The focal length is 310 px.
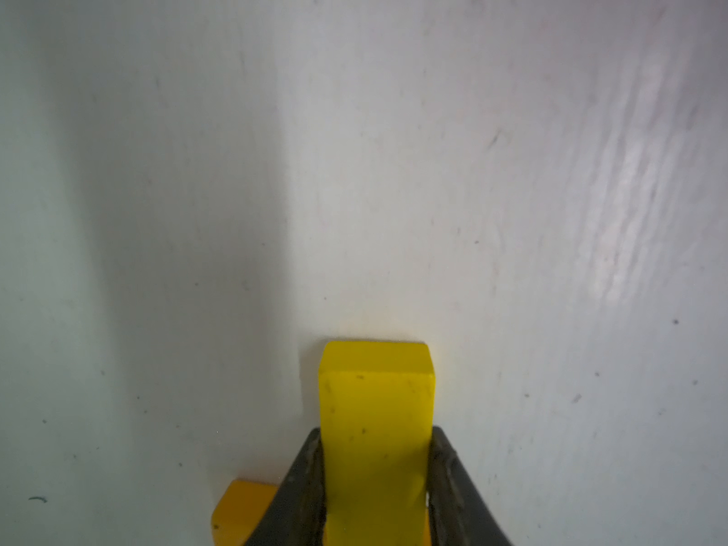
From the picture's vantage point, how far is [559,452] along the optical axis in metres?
0.092

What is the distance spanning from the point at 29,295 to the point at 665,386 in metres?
0.200

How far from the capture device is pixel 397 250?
82mm

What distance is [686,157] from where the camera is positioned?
2.50 inches

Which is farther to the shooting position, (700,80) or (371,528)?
(371,528)

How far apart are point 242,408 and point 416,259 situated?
3.10 inches

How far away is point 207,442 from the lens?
0.386 ft

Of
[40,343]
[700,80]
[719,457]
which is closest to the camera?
[700,80]

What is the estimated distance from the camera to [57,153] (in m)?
0.092

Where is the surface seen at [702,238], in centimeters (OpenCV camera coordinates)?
(7.9, -0.8, 6.8)

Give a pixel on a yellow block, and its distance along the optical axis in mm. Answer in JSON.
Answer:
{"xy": [374, 401], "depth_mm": 80}

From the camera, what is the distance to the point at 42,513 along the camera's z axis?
5.93 inches

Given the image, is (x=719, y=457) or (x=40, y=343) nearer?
(x=719, y=457)

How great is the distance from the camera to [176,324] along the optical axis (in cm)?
10.3

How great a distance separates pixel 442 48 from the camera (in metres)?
0.066

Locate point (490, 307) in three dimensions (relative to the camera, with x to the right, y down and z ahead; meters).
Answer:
(0.035, 0.009, 0.082)

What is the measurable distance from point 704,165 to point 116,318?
6.59 inches

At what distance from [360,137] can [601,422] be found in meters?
0.101
